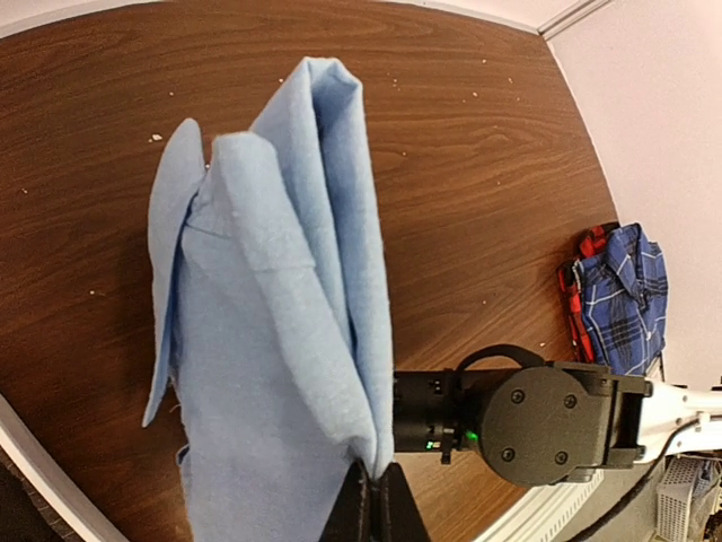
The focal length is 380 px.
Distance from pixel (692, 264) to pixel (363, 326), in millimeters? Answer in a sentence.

From pixel (363, 326) to pixel (692, 264) it is 810 mm.

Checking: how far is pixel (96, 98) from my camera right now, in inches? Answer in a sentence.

From the viewpoint of this photo, pixel (96, 98) is 10.0 in away.

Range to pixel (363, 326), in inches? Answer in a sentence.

Pixel (363, 326) is at a depth of 3.5 in.

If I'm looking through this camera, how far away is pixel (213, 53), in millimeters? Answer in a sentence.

Pixel (213, 53) sits 310 mm from the camera.

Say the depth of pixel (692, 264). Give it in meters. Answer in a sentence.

The depth of pixel (692, 264) is 0.574 m.

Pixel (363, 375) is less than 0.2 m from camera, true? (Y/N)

Y.

